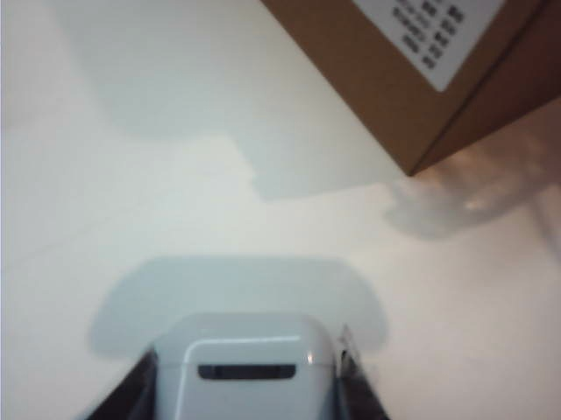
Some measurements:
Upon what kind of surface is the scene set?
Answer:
The scene is set on a smooth, pale surface.
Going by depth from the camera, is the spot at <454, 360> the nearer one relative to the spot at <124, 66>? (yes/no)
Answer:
yes
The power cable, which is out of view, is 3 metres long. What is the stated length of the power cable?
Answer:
The power cable is stated to be 3 metres long.
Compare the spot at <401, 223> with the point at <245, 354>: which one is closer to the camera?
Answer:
That would be the point at <245, 354>.
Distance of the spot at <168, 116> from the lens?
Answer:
It's about 14.6 centimetres away.
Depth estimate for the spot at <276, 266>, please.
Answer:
12.8 centimetres, roughly.
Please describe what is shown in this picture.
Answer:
The picture shows the corner of a brown box with a white label at the upper right of a pale surface, with a rounded white object bearing a dark slot at the bottom edge between dark parts.
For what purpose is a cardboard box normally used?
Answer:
Storing or shipping goods.
